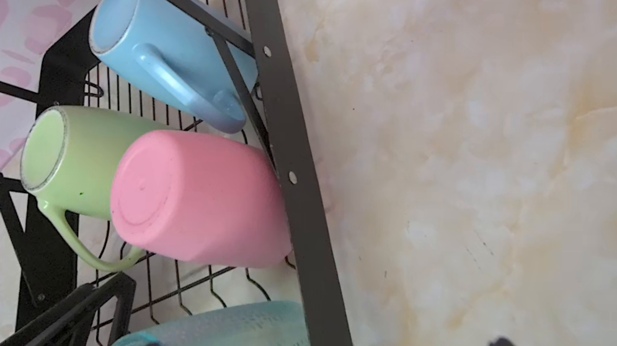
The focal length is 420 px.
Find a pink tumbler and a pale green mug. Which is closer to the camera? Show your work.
Pink tumbler: at (194, 195), depth ≈ 21.5 cm
Pale green mug: at (78, 138), depth ≈ 28.3 cm
Comparison: 21.5 < 28.3
Closer: pink tumbler
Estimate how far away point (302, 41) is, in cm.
36.5
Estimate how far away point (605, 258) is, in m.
0.22
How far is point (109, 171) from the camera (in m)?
0.30
